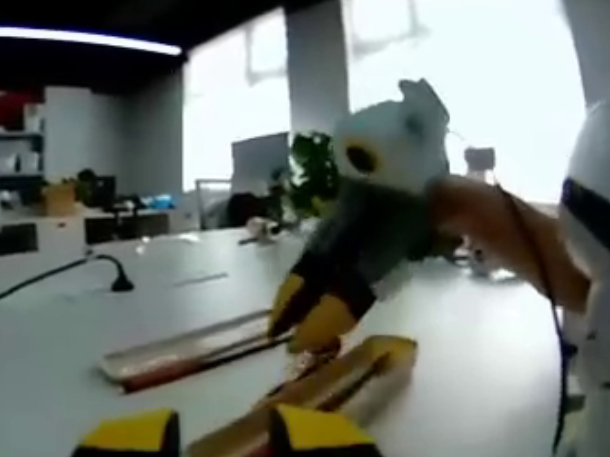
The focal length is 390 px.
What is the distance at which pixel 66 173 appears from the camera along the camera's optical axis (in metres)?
4.411

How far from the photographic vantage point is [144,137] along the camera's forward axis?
4981mm

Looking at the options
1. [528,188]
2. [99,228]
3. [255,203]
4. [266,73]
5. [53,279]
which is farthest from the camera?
[266,73]

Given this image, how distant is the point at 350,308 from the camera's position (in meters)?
0.243

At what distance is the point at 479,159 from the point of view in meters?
1.534

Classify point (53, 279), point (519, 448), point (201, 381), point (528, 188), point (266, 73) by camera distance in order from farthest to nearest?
point (266, 73)
point (528, 188)
point (53, 279)
point (201, 381)
point (519, 448)

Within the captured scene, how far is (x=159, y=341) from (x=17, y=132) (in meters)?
5.178

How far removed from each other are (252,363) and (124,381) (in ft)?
0.391

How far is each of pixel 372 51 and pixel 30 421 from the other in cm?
312.4

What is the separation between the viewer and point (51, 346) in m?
0.318

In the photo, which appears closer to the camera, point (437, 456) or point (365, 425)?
point (437, 456)

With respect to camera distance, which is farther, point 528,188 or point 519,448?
point 528,188

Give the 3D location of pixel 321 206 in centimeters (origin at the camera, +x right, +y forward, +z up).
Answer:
(4.5, 103.0, 5.9)

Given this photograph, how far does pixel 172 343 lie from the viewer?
1.198ft

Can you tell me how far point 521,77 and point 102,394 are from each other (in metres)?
2.701

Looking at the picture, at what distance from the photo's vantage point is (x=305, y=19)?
3.133m

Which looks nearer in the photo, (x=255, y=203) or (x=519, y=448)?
(x=519, y=448)

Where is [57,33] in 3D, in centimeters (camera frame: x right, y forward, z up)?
(-236.4, 287.0, 203.4)

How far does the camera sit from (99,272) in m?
0.675

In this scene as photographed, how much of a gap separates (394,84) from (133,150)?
4065 millimetres

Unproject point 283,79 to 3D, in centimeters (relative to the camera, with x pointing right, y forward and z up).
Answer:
(-16.2, 338.5, 139.5)

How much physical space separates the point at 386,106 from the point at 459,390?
9.09 inches

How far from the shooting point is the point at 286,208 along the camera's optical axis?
3.791 feet
